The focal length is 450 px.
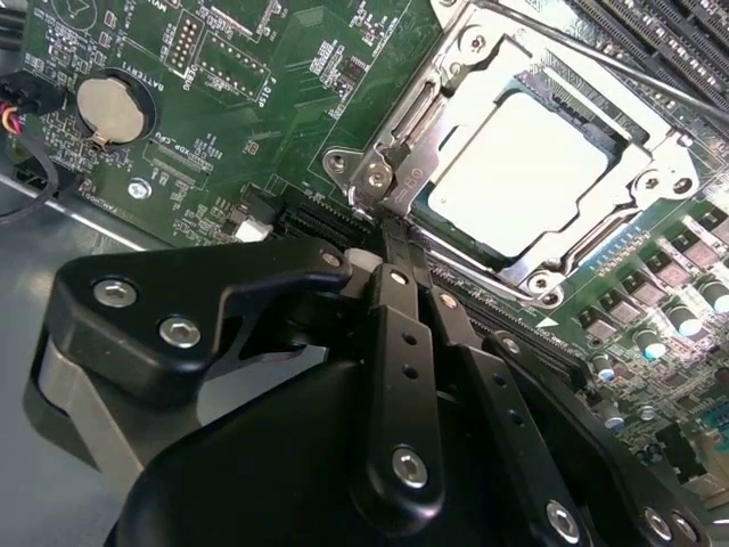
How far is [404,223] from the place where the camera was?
0.500ft

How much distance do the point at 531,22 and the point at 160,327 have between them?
0.381 feet

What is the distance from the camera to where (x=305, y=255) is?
10.6 centimetres

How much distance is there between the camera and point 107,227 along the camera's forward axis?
0.521ft

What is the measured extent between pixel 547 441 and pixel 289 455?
63mm

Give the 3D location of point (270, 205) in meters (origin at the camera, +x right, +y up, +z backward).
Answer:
(-0.028, 0.020, -0.138)

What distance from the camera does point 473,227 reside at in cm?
14.6

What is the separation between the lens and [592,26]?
4.62 inches

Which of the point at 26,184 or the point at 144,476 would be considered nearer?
the point at 144,476

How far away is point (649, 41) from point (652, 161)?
33 millimetres

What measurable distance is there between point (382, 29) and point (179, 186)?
0.273ft

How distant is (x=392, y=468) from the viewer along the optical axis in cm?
6.1

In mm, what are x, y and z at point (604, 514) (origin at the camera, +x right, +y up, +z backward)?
(44, -45, -82)

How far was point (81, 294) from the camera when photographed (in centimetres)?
6.7

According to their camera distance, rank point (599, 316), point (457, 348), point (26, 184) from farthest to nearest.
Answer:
point (599, 316)
point (26, 184)
point (457, 348)

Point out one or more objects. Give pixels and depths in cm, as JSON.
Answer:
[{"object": "green motherboard", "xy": [273, 103], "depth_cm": 13.6}, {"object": "thin silver cpu cover", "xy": [450, 98], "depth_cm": 12.6}]

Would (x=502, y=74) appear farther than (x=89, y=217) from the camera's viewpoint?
No

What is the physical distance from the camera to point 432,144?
0.132 meters
